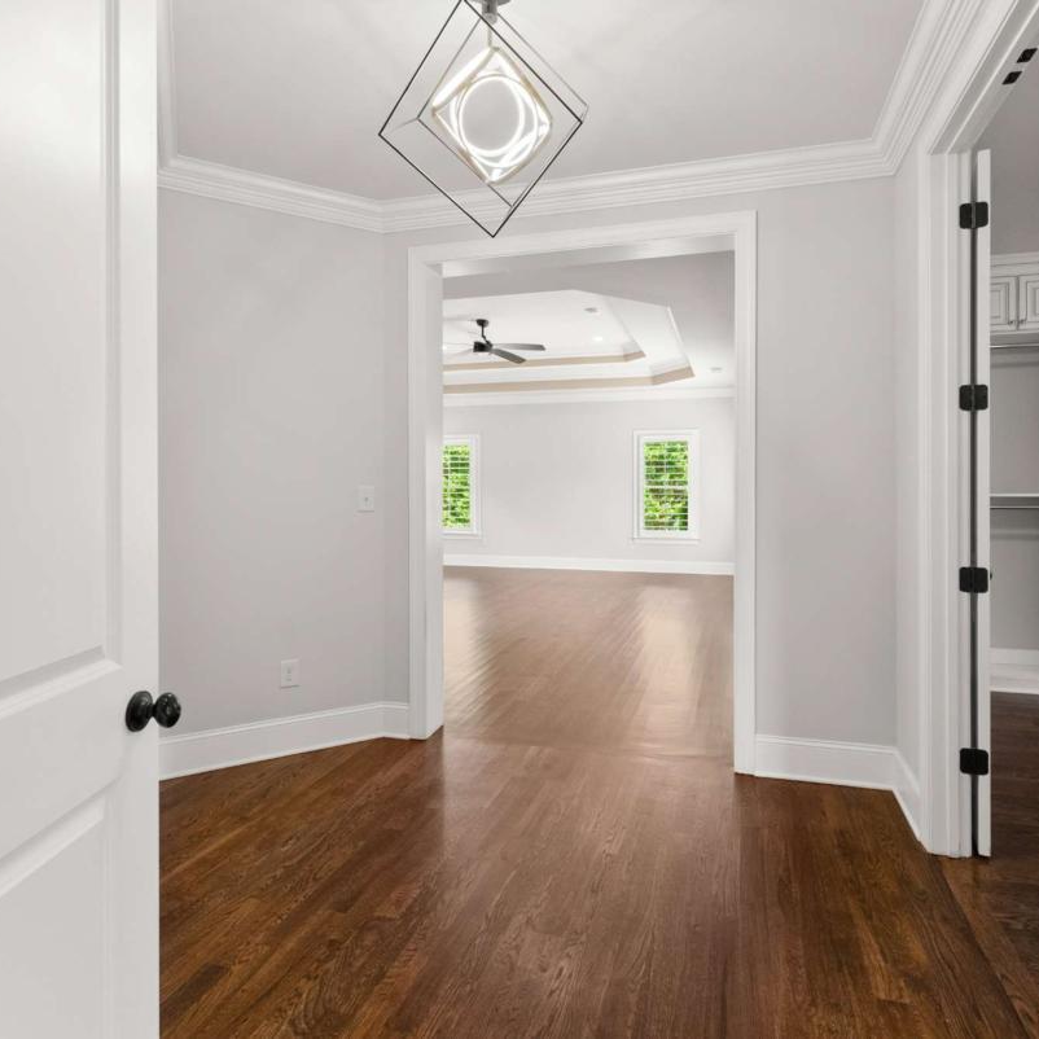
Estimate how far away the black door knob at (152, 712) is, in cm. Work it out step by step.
Edge pixels: (124, 712), (182, 712)
Actual size ≈ 9.3 cm
Size in the image = 182 - 124 = 58 px
Focal length ≈ 610 px
Depth = focal length · actual size / size in the image = 610 · 9.3 / 58 = 97.8 cm
